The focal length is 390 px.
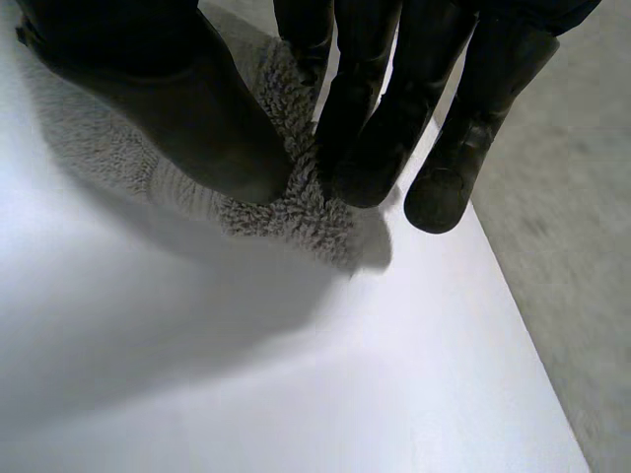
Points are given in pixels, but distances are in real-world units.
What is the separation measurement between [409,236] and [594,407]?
36.9cm

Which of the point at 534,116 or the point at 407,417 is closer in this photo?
the point at 407,417

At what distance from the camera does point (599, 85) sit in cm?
51.8

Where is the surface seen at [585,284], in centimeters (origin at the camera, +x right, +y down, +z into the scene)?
(37.2, 7.0, 52.4)

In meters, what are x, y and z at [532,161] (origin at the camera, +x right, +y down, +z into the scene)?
(0.328, -0.107, 0.573)

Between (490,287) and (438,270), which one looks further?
(490,287)

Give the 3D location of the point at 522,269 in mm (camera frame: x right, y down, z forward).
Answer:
(315, 54, 579)

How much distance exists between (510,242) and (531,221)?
44mm

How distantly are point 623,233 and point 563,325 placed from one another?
0.146 metres

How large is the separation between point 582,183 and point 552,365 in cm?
25.8

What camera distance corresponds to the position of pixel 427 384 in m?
0.346

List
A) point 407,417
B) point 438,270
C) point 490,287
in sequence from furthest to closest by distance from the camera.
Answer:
point 490,287, point 438,270, point 407,417

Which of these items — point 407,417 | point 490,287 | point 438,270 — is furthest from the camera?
point 490,287

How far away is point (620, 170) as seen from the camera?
19.71 inches

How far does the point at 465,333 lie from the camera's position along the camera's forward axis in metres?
0.425

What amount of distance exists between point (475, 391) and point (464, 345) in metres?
0.046

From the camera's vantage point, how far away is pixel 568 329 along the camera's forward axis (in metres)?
0.535

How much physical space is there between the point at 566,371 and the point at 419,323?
0.317m

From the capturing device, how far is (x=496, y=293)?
534 mm

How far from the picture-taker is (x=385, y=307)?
349mm

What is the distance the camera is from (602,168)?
0.514 m

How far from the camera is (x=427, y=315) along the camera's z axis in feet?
1.268
